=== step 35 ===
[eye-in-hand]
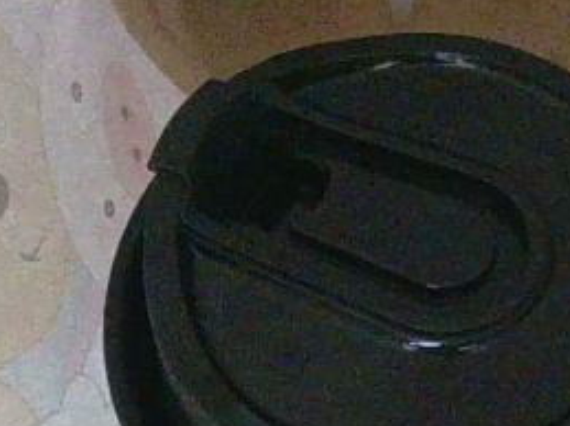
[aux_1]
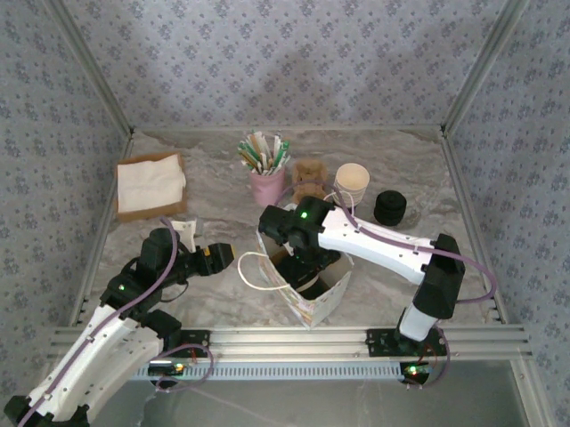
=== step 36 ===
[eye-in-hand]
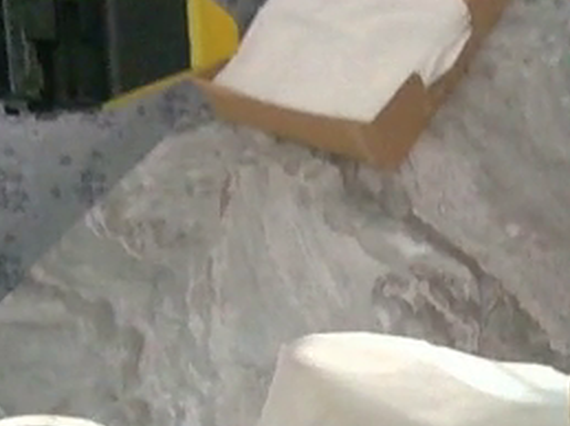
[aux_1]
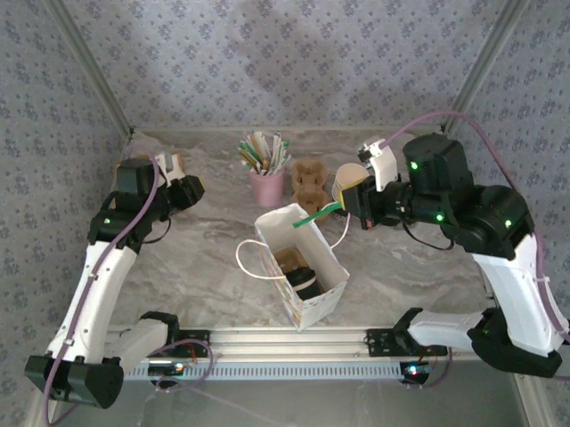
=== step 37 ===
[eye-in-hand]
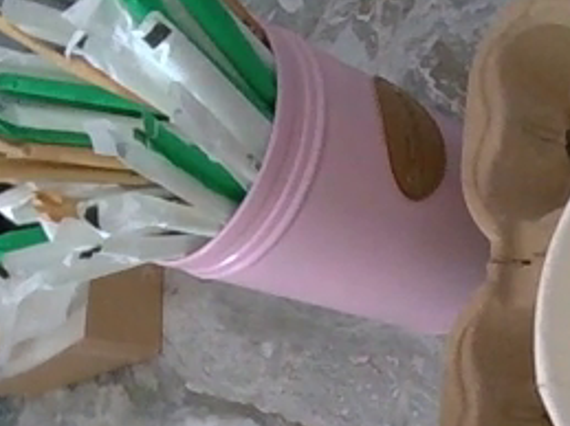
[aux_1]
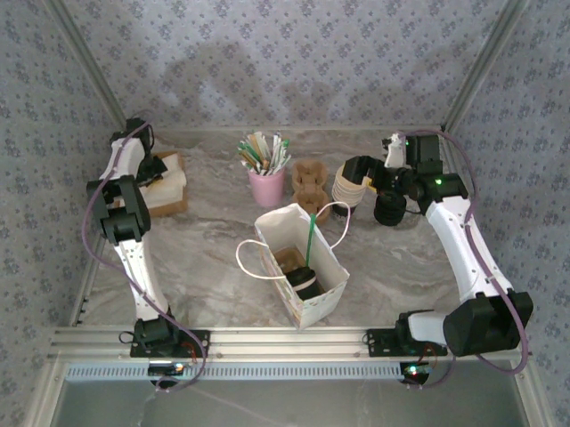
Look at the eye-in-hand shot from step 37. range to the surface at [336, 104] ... 32.9 cm.
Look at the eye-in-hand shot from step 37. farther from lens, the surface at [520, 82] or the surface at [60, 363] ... The surface at [60, 363].
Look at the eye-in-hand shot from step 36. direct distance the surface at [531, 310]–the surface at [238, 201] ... 28.8 cm.
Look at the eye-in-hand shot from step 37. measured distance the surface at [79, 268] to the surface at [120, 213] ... 3.9 cm.
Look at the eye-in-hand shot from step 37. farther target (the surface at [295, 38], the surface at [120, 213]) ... The surface at [295, 38].
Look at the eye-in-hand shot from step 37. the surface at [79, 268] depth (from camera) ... 30.5 cm.
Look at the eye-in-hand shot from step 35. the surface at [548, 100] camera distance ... 12.6 cm.
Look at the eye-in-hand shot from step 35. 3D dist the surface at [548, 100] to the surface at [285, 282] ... 4.9 cm.
